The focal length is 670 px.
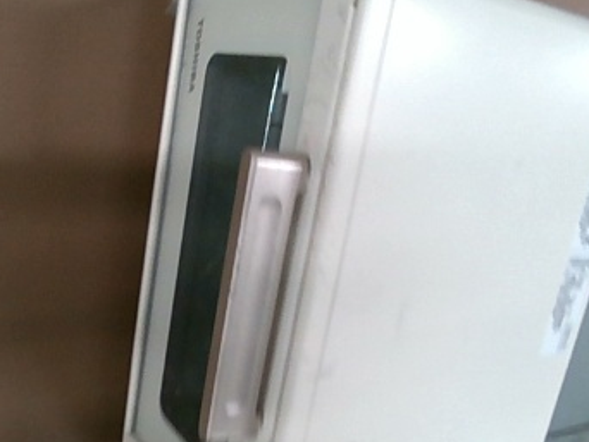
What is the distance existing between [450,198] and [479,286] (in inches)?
2.20

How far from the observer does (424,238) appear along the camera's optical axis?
0.312m

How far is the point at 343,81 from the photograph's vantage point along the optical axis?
27.4 cm

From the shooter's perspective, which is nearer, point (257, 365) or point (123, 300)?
point (257, 365)

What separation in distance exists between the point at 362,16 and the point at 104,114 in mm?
216

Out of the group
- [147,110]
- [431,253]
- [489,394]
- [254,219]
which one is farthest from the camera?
[147,110]

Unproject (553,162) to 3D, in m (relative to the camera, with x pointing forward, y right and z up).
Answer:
(0.351, 0.129, 0.029)

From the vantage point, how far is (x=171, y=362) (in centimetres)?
40.0

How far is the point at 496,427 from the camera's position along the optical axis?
15.11 inches

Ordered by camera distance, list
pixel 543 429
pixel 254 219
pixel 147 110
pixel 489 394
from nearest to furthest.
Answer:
pixel 254 219, pixel 489 394, pixel 543 429, pixel 147 110

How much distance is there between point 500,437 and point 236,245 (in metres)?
0.215

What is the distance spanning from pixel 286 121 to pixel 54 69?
0.177 metres

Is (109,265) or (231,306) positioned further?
(109,265)

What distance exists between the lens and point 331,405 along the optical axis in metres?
0.305

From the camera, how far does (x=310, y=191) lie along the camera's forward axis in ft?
0.934

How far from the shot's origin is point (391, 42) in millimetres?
275

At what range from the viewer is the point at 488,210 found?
0.332 m

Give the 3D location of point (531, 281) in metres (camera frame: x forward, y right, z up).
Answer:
(0.367, 0.126, -0.033)

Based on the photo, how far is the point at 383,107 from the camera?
28.0 centimetres

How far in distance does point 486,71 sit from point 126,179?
0.795 feet

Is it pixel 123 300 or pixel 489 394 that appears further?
pixel 123 300

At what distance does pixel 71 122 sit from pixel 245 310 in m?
0.202

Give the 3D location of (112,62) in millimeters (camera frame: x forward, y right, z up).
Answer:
(421, -116, 101)
